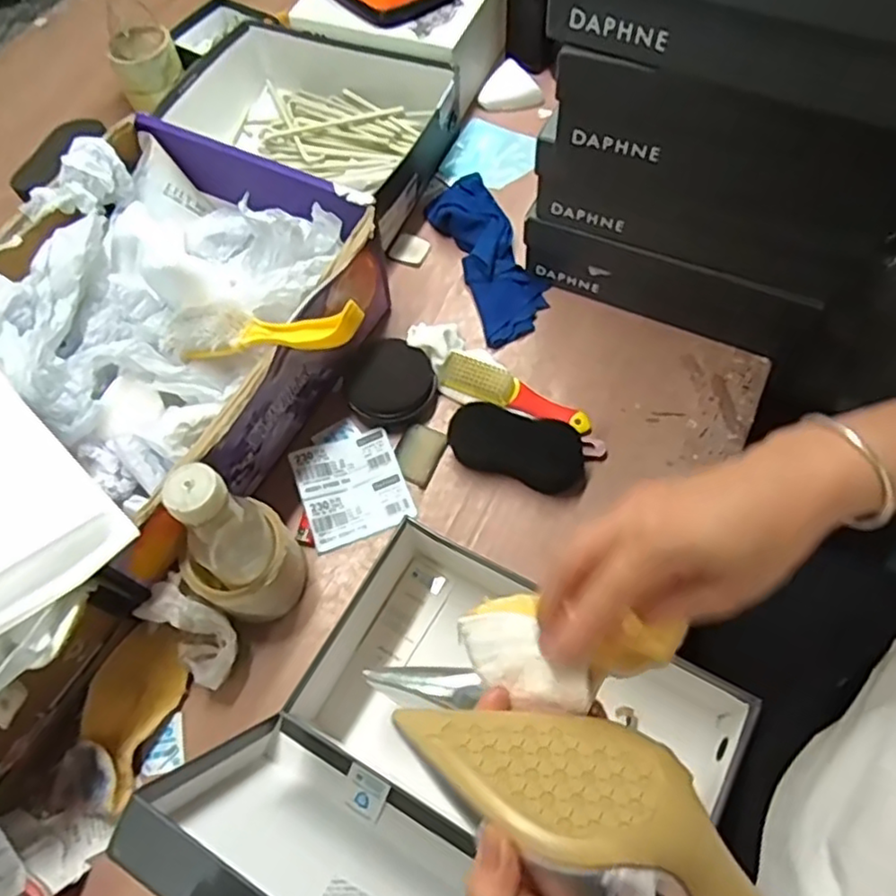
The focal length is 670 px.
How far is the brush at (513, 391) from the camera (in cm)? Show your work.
Opposite edges: (438, 366), (590, 420)
Physical size across the line of sight ~ 16.4 cm
Size in the image = sqrt((590 - 438)**2 + (420 - 366)**2) = 161 px
Distance = focal length * physical size / size in the image = 670 * 16.4 / 161 = 68.2 cm
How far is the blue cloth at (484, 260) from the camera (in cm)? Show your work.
Opposite edges: (455, 181), (528, 335)
Physical size across the line of sight ~ 19.6 cm
Size in the image = sqrt((528 - 455)**2 + (335 - 181)**2) = 170 px
Distance = focal length * physical size / size in the image = 670 * 19.6 / 170 = 77.2 cm
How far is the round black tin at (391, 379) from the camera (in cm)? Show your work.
Opposite edges: (390, 338), (390, 432)
Physical size across the line of sight ~ 9.7 cm
Size in the image = 432 - 338 = 94 px
Distance = focal length * physical size / size in the image = 670 * 9.7 / 94 = 69.1 cm
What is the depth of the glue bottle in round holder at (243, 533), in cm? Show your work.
Opposite edges: (160, 494), (303, 591)
Physical size across the line of sight ~ 13.8 cm
Size in the image = sqrt((303 - 160)**2 + (591 - 494)**2) = 173 px
Distance = focal length * physical size / size in the image = 670 * 13.8 / 173 = 53.4 cm
